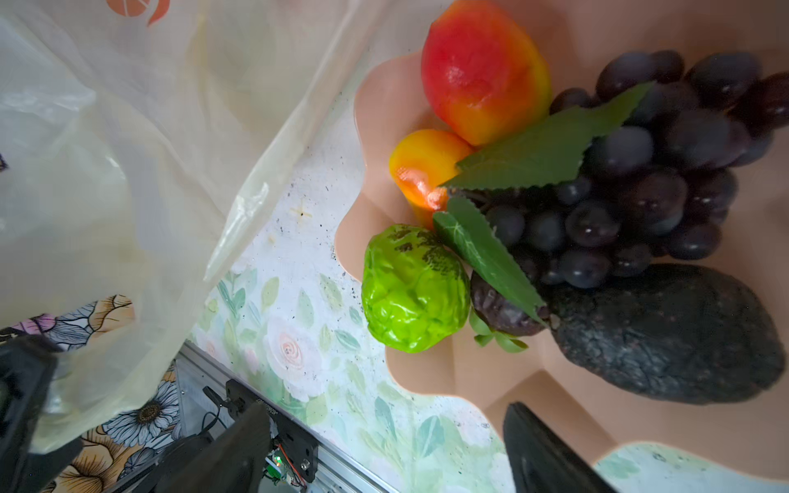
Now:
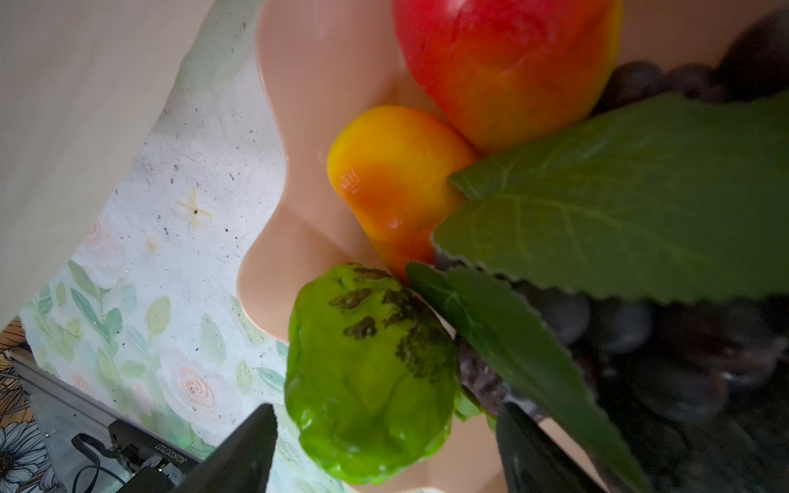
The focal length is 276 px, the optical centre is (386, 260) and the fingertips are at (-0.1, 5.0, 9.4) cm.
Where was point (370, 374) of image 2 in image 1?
[408, 268]
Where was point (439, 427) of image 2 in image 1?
[448, 303]
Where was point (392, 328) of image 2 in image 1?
[421, 247]
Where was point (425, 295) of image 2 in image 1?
[444, 238]
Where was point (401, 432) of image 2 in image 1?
[424, 298]
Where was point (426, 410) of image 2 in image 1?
[440, 291]
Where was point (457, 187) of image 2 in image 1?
[458, 167]
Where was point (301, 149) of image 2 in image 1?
[373, 159]
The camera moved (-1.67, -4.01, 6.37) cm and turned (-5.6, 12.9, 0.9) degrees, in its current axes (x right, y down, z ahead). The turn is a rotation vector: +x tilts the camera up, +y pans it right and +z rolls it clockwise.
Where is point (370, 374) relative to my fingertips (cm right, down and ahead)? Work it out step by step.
Same point in image 1: (408, 268)
Lens distortion: small
With the camera's turn undone = (408, 268) rotated by (5.6, -12.9, -0.9) degrees = (345, 241)
Shift in y = 241 - 374 = -133 px
Pixels from centre = 241 - 260 = -19 px
Depth = (focal length · move down - pixels from centre · move ahead) / shift = (276 · (-4.01) - (-19) · 6.37) / (-133) = (-1106.76 - (-121.03)) / (-133) = -985.73 / (-133) = 7.4 cm
Right of the camera ≈ -0.4 cm
Down from the camera ≈ 2.9 cm
Offset = (right, down, depth) - fingertips = (-0.4, 2.9, 7.4) - (-0.1, 5.0, 9.4) = (-0.3, -2.1, -2.0) cm
Between the fingers? no
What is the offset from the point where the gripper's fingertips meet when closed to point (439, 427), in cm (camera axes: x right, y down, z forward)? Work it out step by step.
Same point in image 1: (448, 303)
Lens distortion: small
With the camera's turn undone = (448, 303) rotated by (5.6, -12.9, -0.9) degrees = (385, 274)
Shift in y = 274 - 427 = -153 px
Pixels from centre = 274 - 260 = 14 px
Depth = (focal length · move down - pixels from centre · move ahead) / shift = (276 · (-4.01) - 14 · 6.37) / (-153) = (-1106.76 - 89.18) / (-153) = -1195.94 / (-153) = 7.8 cm
Right of the camera ≈ 1.5 cm
Down from the camera ≈ 4.4 cm
Offset = (right, down, depth) - fingertips = (1.5, 4.4, 7.8) - (-0.1, 5.0, 9.4) = (1.6, -0.6, -1.6) cm
Between the fingers? maybe
